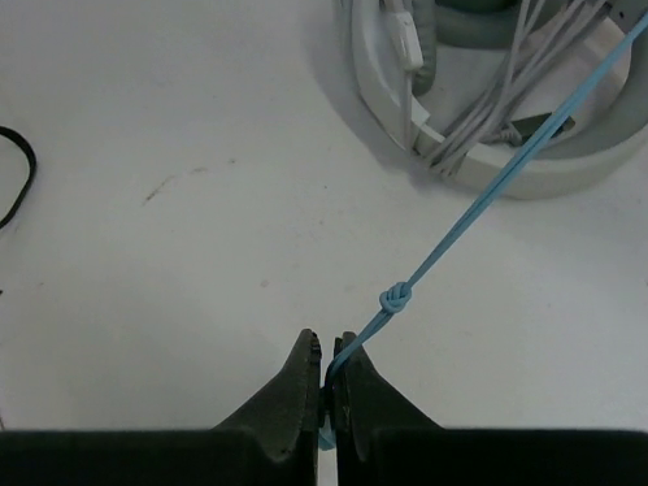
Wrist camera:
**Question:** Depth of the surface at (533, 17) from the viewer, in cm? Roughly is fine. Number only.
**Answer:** 31

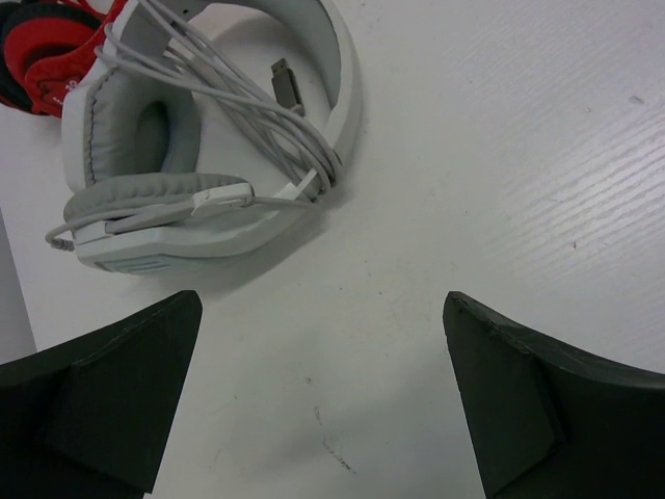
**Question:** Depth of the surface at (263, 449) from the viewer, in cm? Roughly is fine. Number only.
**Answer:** 27

